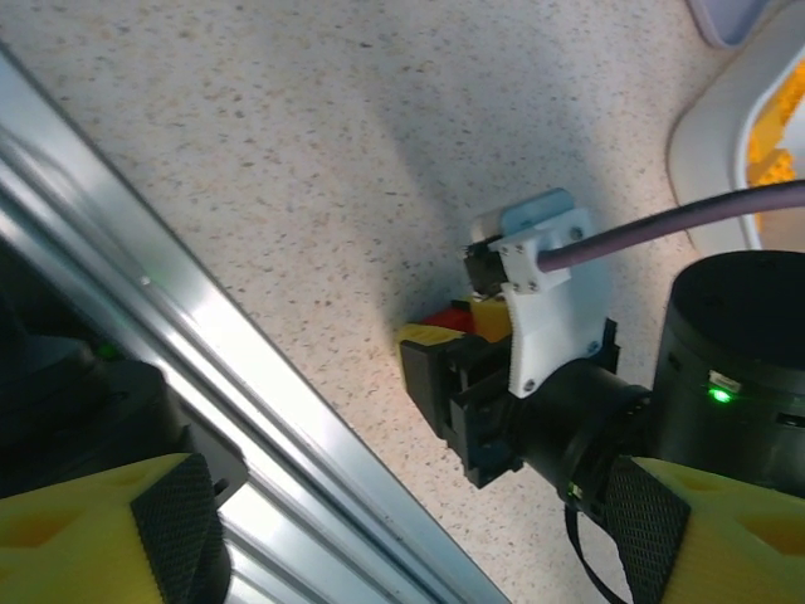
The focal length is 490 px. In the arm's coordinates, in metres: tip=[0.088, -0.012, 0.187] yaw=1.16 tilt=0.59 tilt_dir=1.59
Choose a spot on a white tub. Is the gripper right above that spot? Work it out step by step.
White tub: pixel (711, 151)
Spot straight below the gripper: (222, 296)
Offset right in the picture ≈ 0.336 m
Offset up in the picture ≈ 0.077 m
Picture right, in the arm's axes = (cos(yaw), sin(yaw)) = (cos(1.16), sin(1.16)) = (0.399, 0.917)
Picture up, in the arm's axes = (-sin(yaw), cos(yaw)) = (-0.917, 0.399)
Move = offset right * picture right + offset up * picture up = 0.336 * (0.399, 0.917) + 0.077 * (-0.917, 0.399) = (0.063, 0.339) m
New position = tip + move = (0.088, -0.012) + (0.063, 0.339) = (0.151, 0.327) m
Length of the move = sqrt(0.063^2 + 0.339^2) = 0.345 m
Lined up (within 0.02 m)? 0.345 >= 0.02, so no
